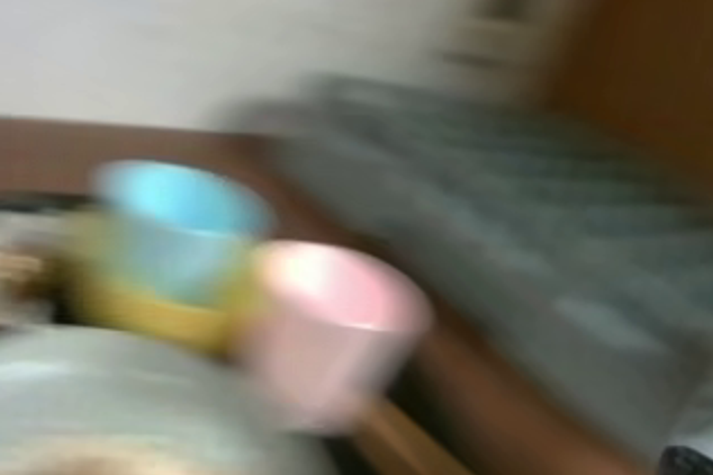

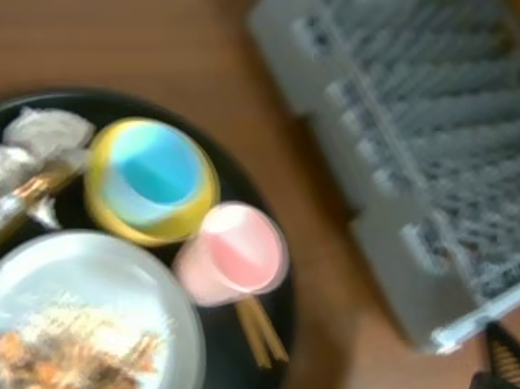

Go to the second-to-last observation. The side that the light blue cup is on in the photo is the left.
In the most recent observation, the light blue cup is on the left.
